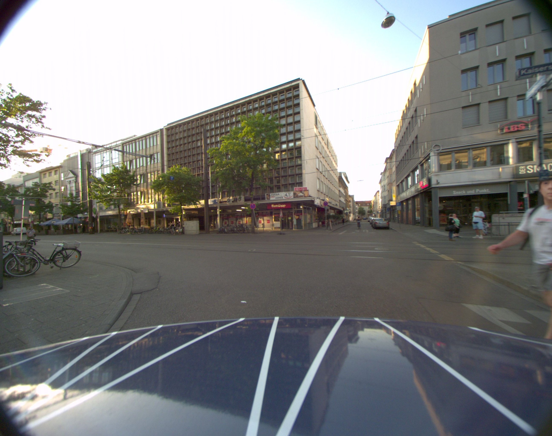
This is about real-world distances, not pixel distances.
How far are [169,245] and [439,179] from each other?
77.3 feet

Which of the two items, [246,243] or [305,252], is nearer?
[305,252]

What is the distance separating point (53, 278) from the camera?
20.4 feet

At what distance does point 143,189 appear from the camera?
115 feet

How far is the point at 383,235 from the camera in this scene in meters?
16.6

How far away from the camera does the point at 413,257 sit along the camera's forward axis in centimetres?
799

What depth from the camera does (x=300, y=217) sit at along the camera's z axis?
23693mm

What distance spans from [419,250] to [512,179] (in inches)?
565

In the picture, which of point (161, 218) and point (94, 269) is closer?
point (94, 269)

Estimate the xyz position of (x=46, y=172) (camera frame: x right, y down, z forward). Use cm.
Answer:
(-6237, -1292, 5250)

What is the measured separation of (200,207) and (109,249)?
1325 cm

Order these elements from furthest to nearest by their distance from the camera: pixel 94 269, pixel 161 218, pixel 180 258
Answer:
1. pixel 161 218
2. pixel 180 258
3. pixel 94 269

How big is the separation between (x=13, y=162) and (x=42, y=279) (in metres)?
16.3

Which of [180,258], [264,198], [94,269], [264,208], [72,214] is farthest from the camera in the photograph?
[72,214]

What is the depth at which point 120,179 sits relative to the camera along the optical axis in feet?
96.3

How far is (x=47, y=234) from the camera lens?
40450mm

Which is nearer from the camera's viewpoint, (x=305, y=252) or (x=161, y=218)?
(x=305, y=252)

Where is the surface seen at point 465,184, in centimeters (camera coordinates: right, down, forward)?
(1635, -312, 1680)

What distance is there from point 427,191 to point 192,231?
27138mm

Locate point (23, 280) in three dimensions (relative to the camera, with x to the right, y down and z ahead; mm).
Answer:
(-7682, 1820, 5877)

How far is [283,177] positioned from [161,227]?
2430 centimetres

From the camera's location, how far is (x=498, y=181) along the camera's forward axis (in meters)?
16.0

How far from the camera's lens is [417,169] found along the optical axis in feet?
80.4
